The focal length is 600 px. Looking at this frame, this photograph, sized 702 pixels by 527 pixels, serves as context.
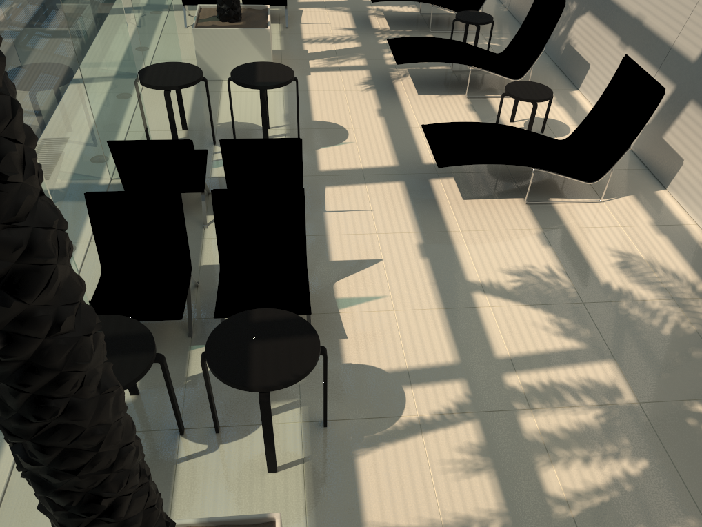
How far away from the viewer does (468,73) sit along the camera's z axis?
9.31 m

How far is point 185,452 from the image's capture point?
3800mm

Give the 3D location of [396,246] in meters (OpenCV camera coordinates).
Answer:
(0.43, -0.15, 5.78)

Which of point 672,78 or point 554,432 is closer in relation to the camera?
point 554,432

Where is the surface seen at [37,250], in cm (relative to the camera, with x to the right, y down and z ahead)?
(-49, -2, 97)

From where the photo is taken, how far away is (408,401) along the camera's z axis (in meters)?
4.22

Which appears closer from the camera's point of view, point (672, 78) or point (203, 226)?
point (203, 226)

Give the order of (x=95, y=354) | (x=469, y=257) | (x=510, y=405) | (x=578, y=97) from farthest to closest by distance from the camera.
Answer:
(x=578, y=97), (x=469, y=257), (x=510, y=405), (x=95, y=354)

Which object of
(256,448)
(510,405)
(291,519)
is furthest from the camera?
(510,405)

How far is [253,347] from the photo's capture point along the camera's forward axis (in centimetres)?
353

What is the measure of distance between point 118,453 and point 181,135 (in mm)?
6619

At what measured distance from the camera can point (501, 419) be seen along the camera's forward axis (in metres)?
4.12

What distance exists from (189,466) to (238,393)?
0.68 m

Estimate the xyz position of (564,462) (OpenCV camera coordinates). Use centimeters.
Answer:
(142, 131, 383)

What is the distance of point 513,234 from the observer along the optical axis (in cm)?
600

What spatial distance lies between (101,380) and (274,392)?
3.13 meters

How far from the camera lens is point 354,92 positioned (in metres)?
8.62

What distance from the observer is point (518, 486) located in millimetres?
3665

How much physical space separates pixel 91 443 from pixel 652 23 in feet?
27.1

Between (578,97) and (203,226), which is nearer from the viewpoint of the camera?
(203,226)

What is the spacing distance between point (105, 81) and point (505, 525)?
525cm

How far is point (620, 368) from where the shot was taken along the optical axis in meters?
4.56

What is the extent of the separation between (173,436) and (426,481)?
1.71 meters
